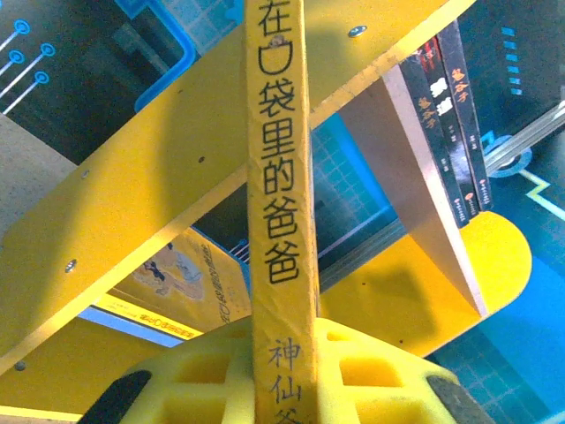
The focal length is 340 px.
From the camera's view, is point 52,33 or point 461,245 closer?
point 461,245

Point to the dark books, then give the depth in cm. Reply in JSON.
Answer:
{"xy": [447, 115], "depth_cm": 24.4}

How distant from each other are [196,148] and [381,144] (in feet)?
0.586

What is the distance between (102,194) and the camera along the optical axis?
299 mm

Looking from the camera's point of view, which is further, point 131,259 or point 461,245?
point 461,245

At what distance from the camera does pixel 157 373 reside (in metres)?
0.063

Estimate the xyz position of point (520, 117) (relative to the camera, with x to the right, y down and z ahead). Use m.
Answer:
(0.592, -0.235, 0.846)

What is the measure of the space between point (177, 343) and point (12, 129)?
0.453 meters

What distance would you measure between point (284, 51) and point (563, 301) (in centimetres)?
83.8

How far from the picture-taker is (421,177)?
28.3 cm

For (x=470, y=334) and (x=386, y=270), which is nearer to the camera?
(x=386, y=270)

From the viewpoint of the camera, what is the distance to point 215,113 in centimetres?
26.5

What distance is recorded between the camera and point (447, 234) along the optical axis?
0.344 m

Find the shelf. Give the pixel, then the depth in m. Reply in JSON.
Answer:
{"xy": [159, 176], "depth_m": 0.260}

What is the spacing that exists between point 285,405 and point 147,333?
0.831 ft

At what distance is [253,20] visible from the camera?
0.211ft

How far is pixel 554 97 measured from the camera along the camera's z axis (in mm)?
816

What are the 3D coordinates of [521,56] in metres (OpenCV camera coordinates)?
(0.510, -0.332, 0.726)

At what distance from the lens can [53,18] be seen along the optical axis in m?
0.478

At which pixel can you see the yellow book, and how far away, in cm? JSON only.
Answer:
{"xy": [278, 176], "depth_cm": 6.3}
